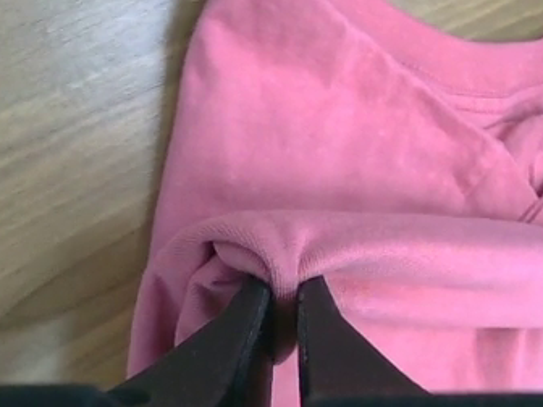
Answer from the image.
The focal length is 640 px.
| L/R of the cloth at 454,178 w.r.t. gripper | right |
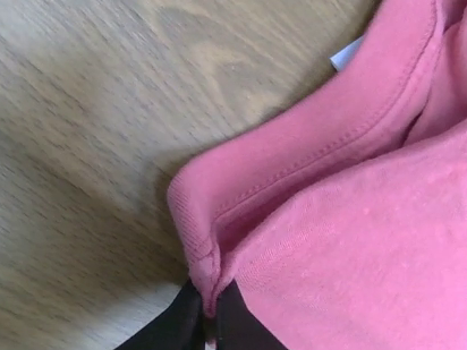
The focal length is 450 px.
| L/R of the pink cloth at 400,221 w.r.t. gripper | right |
